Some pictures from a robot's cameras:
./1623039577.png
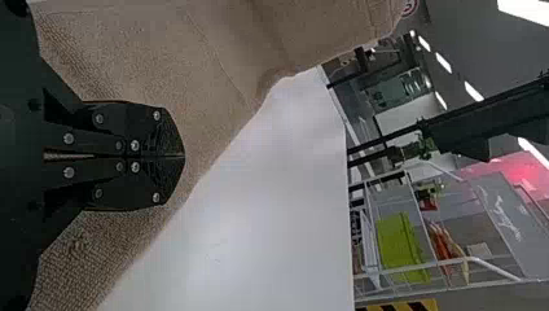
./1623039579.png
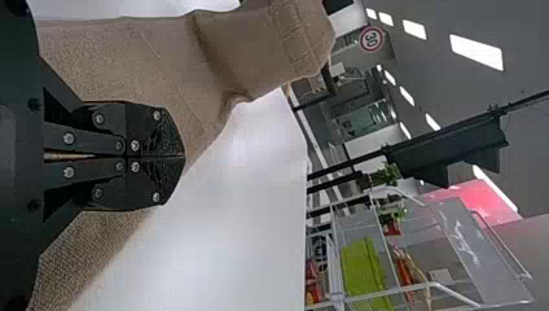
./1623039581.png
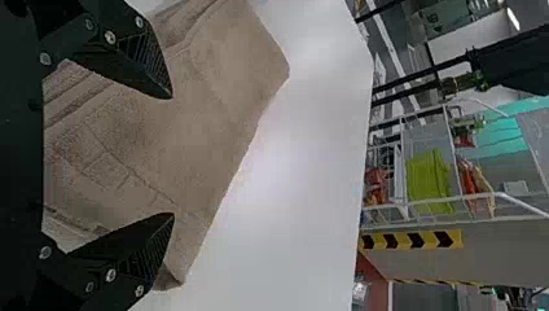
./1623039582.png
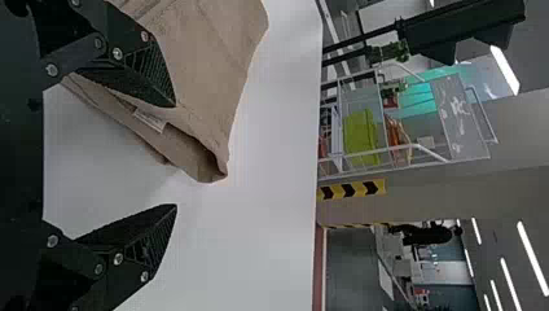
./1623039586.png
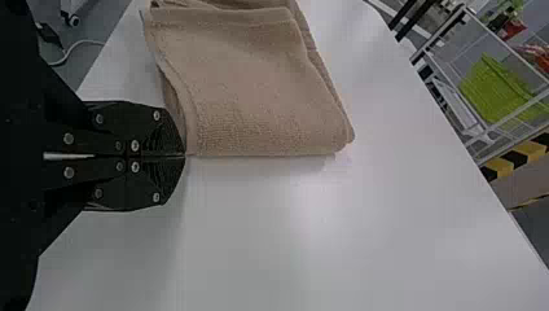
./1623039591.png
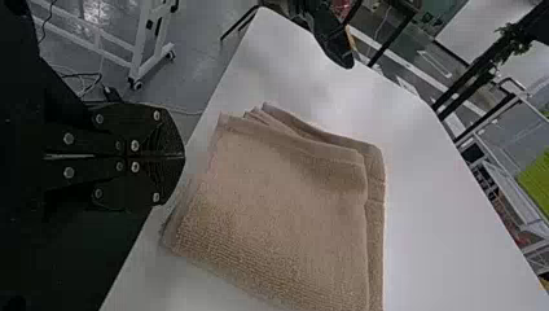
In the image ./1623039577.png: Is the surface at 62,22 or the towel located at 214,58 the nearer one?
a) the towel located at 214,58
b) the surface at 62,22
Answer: b
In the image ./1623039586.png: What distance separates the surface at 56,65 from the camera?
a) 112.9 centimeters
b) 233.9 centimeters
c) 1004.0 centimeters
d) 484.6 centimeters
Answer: a
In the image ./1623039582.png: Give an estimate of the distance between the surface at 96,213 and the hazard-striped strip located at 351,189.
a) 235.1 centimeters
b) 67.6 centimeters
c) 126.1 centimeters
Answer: a
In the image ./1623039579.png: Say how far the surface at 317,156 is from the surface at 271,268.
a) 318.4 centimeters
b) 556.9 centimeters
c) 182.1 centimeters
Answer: b
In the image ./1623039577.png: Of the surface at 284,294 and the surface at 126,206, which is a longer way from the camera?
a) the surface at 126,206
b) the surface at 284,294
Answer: b
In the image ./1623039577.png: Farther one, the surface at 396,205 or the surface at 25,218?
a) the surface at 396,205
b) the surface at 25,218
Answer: a
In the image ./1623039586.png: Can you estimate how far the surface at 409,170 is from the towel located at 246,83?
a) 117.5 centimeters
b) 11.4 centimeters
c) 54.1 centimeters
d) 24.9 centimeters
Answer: d
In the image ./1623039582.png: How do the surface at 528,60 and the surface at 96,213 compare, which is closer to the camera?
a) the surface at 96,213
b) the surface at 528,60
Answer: a
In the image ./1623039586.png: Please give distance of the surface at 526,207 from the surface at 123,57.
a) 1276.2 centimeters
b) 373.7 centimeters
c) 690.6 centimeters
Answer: b
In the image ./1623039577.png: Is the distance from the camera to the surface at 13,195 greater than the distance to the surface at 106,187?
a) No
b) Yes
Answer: a
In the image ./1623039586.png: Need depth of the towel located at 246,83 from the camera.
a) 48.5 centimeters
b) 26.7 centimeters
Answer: b
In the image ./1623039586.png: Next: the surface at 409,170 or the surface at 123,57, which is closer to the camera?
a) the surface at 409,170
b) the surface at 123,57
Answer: b
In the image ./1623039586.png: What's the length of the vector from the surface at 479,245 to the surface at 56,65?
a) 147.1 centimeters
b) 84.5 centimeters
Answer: a
